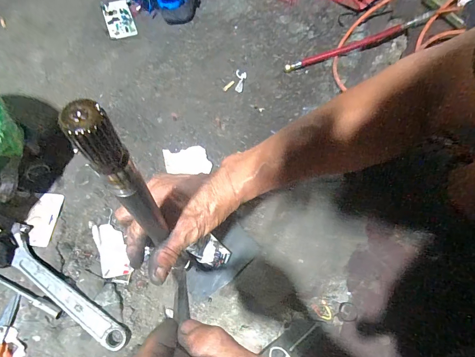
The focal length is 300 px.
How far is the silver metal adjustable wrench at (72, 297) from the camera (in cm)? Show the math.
Opposite edges: (11, 230), (124, 346)
True size parallel to the image plane ≈ 28.5 cm
Size in the image = sqrt((124 - 11)^2 + (346 - 230)^2) = 162 px
Depth = focal length * true size / size in the image = 300 * 28.5 / 162 = 52.8 cm
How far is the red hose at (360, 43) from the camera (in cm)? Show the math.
Opposite edges: (285, 72), (430, 17)
True size parallel to the image plane ≈ 36.6 cm
Size in the image = sqrt((430 - 285)^2 + (72 - 17)^2) = 155 px
Depth = focal length * true size / size in the image = 300 * 36.6 / 155 = 70.8 cm
